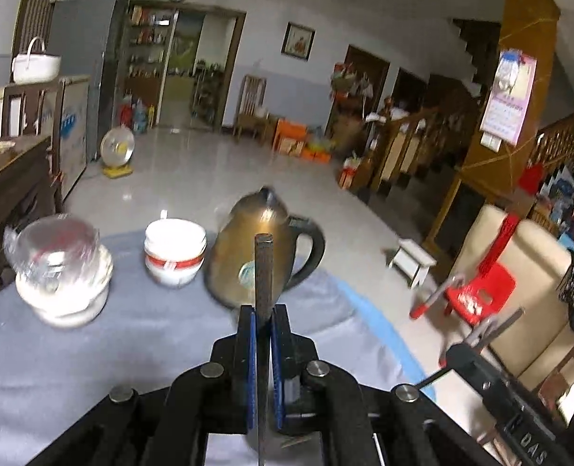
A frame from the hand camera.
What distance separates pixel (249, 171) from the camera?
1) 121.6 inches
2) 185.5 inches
1)
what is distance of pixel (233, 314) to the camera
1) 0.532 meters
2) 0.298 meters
1)
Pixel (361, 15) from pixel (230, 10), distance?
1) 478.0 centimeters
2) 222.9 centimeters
2)
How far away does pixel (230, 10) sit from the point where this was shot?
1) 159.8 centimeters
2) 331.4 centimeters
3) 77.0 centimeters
2)
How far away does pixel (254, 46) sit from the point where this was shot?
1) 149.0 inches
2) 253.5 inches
1)
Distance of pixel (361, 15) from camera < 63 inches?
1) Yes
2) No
2)
